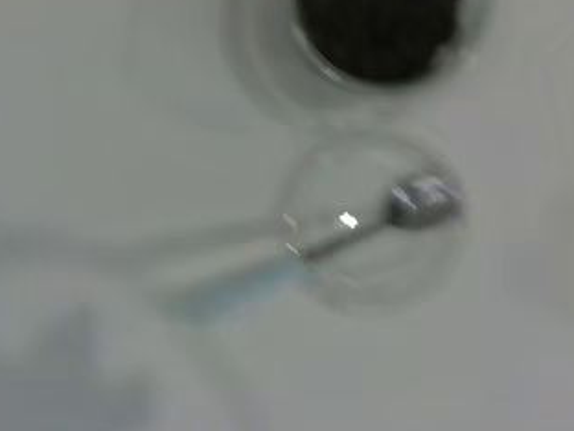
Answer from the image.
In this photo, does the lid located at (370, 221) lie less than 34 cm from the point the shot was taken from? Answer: Nope.
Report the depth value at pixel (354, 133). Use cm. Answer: 53.9
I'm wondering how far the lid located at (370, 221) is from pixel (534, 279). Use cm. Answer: 8.7
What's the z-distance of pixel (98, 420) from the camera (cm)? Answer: 50.5
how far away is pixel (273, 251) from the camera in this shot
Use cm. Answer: 52.8
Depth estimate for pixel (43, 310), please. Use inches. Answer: 19.8
